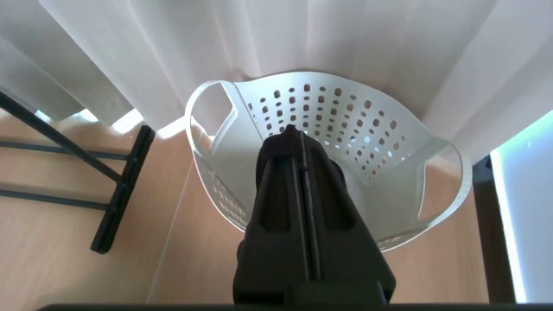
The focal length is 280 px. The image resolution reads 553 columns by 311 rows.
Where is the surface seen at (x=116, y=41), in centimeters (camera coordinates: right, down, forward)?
(-36.8, -26.5, 62.9)

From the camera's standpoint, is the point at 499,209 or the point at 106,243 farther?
the point at 106,243

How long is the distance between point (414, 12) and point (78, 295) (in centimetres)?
98.5

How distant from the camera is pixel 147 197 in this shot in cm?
83.9

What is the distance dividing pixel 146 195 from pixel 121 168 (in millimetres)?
136

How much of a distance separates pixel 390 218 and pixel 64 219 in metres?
0.902

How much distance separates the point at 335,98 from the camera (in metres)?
0.637

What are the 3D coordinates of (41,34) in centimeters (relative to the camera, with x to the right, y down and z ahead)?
(-55.2, -28.7, 64.0)

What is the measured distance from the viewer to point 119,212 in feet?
2.656

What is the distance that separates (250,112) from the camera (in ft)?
2.067

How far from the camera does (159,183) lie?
85.8cm

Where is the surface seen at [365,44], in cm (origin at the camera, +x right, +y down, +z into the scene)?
(15.9, -20.3, 50.3)

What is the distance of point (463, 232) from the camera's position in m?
0.734

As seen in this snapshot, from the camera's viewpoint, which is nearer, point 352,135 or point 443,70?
point 443,70

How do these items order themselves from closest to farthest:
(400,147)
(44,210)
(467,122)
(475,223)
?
(400,147), (467,122), (475,223), (44,210)

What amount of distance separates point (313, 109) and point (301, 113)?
0.112 feet

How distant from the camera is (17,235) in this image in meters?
0.808

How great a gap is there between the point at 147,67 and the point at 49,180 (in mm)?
529

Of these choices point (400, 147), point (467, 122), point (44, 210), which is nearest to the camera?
point (400, 147)

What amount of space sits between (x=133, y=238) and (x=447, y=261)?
839 millimetres

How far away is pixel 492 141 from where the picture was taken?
0.663m

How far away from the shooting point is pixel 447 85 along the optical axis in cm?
54.4

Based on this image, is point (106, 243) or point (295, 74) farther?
point (106, 243)
